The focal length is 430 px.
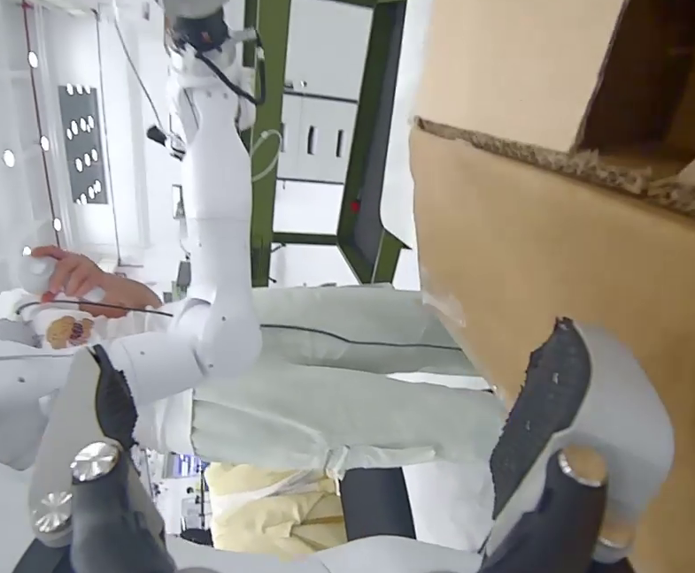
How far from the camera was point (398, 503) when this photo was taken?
98.8cm

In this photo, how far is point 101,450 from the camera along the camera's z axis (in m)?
0.076

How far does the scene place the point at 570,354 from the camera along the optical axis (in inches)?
3.54

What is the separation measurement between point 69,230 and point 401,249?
23.375ft

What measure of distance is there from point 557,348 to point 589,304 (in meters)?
0.053

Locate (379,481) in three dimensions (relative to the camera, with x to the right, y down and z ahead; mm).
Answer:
(73, 497, 1037)

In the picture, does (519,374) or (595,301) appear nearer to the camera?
(595,301)

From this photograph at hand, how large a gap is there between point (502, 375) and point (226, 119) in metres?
0.460

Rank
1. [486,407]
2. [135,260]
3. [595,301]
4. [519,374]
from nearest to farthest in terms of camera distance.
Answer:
[595,301]
[519,374]
[486,407]
[135,260]

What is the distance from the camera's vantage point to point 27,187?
6.153 metres

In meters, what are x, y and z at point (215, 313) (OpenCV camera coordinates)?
(-0.178, 0.035, 0.547)

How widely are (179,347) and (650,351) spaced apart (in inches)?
20.35

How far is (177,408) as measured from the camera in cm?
71.7

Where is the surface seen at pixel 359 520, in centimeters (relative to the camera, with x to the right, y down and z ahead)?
(2.4, 65.0, 111.6)

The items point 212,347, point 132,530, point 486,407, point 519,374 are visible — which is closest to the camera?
point 132,530

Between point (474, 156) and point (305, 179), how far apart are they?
184.5 centimetres

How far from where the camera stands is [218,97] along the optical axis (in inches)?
19.71

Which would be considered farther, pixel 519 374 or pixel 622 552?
pixel 519 374

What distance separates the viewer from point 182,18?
0.433 metres

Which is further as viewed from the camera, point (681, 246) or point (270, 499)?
point (270, 499)

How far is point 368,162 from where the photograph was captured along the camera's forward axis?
120.1cm

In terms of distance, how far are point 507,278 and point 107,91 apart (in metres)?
7.413

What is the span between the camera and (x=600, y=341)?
0.293ft
